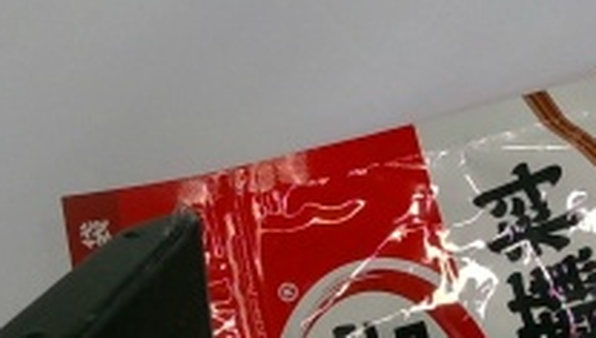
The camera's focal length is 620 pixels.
Prompt: What distance is pixel column 259, row 4 from the camera at?
(1) 22.6 centimetres
(2) 209.5 centimetres
(3) 47.5 centimetres
(4) 99.7 centimetres
Response: (1)

Prompt: Which is further into the scene, pixel column 310, row 267 or pixel column 21, row 230?
(1) pixel column 21, row 230
(2) pixel column 310, row 267
Response: (1)

Prompt: Estimate the distance between the camera and pixel column 534, row 84.
(1) 38.9 centimetres
(2) 19.4 centimetres
Response: (2)

Prompt: For this image, determine the depth of pixel column 138, row 136.
(1) 12.5 centimetres
(2) 21.4 centimetres
Response: (2)

Prompt: How far from the camera would you say pixel column 385, row 90 is?
(1) 29.8 centimetres
(2) 63.7 centimetres
(3) 20.4 centimetres
(4) 43.6 centimetres
Response: (3)

Prompt: Depth to pixel column 345, row 193, please.
(1) 27.8 centimetres
(2) 18.4 centimetres
Response: (2)

Prompt: How far does pixel column 310, row 267 sit from pixel column 534, row 84?
(1) 18.7 centimetres
(2) 75.6 centimetres
(3) 9.3 centimetres
(4) 37.6 centimetres
Response: (3)

Prompt: In three-dimensional space, how far apart are pixel column 259, row 4 and pixel column 345, row 193?
(1) 11.6 centimetres
(2) 8.1 centimetres
Response: (2)

